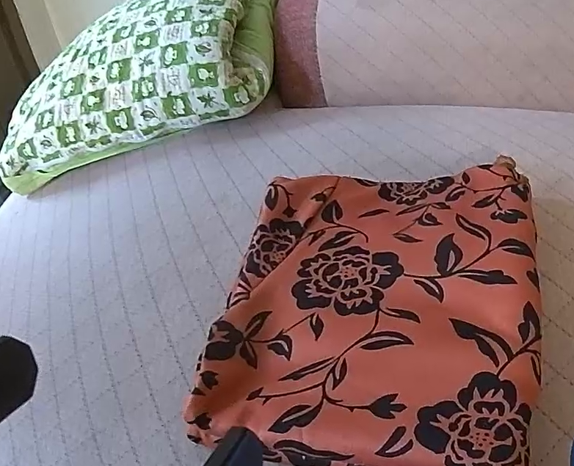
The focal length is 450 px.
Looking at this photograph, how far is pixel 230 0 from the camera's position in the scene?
2.202 ft

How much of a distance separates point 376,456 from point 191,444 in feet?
0.513

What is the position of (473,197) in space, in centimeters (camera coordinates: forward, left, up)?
(37.2, -16.1, 3.4)

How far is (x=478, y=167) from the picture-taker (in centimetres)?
39.8

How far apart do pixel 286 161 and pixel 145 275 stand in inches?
9.06

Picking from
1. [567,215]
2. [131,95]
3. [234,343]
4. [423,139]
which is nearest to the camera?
[234,343]

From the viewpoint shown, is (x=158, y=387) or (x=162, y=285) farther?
(x=162, y=285)

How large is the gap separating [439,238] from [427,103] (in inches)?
15.19

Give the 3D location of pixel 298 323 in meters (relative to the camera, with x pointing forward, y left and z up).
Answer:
(0.324, -0.008, -0.065)

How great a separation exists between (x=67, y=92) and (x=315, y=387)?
646 mm

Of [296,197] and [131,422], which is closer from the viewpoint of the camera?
[131,422]

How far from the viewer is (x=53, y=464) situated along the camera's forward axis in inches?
13.15

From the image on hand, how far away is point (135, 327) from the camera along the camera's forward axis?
43.0cm

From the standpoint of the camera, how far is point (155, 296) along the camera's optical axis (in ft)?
1.496

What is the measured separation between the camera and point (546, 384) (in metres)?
0.274

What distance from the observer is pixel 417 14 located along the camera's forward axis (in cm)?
60.4

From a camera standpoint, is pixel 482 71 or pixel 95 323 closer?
pixel 95 323

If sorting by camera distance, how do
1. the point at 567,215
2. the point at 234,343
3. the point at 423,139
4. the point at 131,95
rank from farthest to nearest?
the point at 131,95
the point at 423,139
the point at 567,215
the point at 234,343

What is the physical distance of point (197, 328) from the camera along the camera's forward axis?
1.342 ft

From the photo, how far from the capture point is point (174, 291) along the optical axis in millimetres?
454

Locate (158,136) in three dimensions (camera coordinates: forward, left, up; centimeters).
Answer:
(70.1, 21.4, 15.7)

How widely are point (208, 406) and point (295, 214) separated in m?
0.191

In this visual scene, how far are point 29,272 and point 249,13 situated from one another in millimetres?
528
